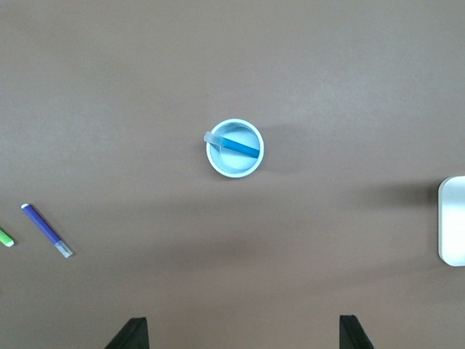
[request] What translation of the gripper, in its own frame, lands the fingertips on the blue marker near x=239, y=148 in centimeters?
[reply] left 2.9 cm, up 10.6 cm, forward 40.0 cm
